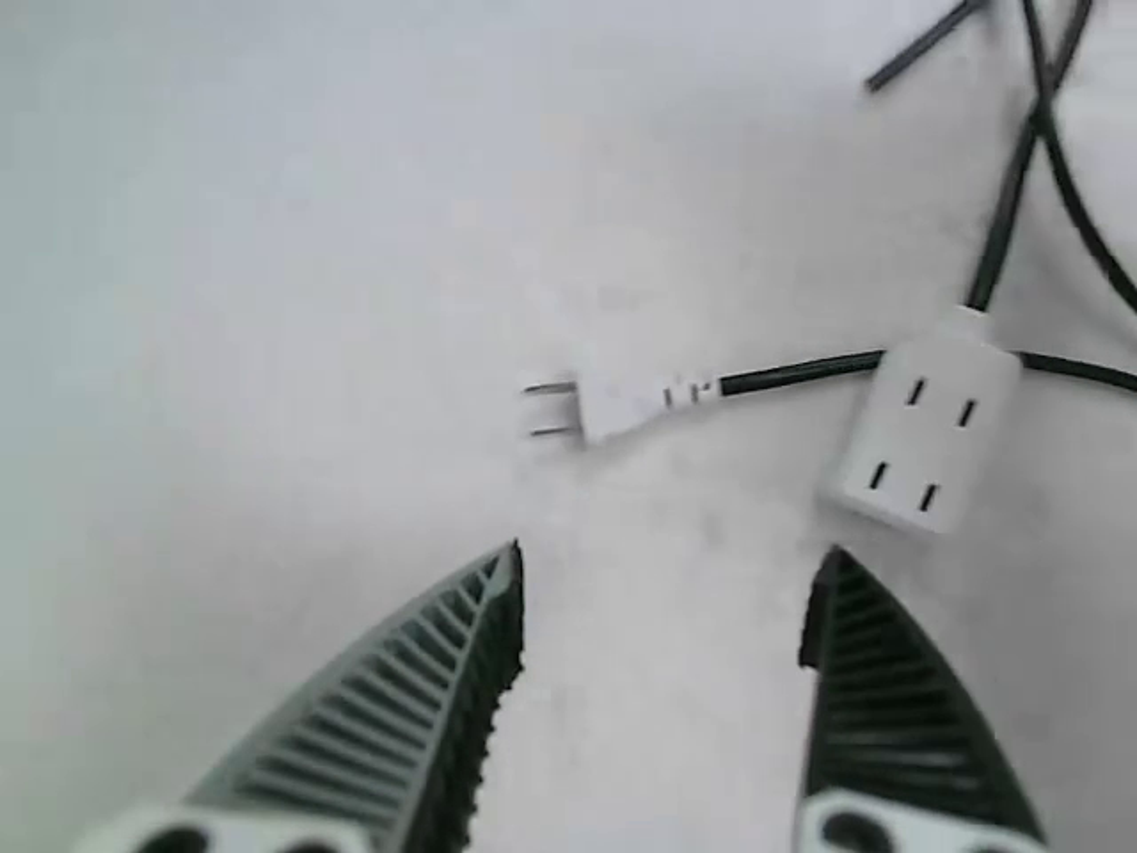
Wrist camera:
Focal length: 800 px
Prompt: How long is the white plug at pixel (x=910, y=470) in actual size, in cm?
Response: 6.0cm

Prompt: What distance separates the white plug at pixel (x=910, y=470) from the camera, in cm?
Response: 20.9cm

